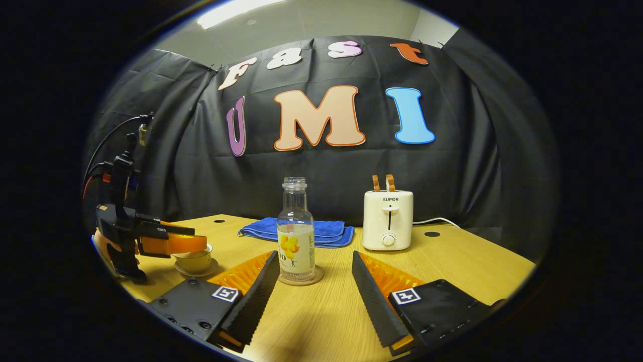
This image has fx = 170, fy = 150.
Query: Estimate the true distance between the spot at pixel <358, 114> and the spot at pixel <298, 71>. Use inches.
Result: I get 17.5 inches.
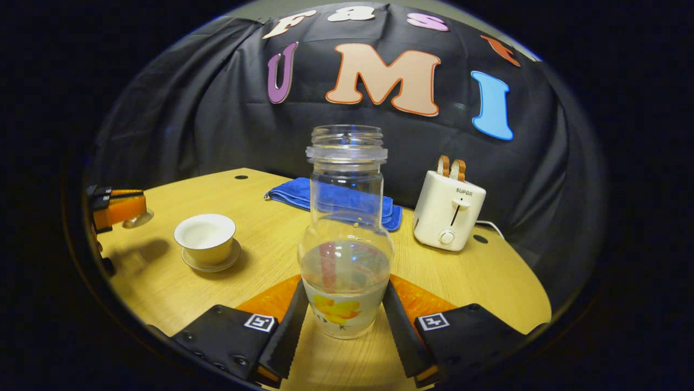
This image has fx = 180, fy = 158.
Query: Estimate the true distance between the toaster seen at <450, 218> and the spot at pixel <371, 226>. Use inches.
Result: I get 10.0 inches.
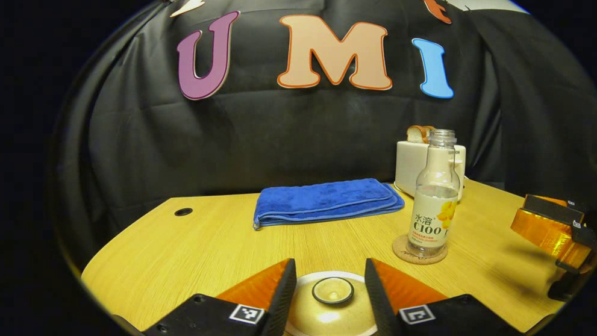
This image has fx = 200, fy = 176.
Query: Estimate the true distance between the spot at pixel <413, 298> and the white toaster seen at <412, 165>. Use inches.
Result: I get 17.7 inches.
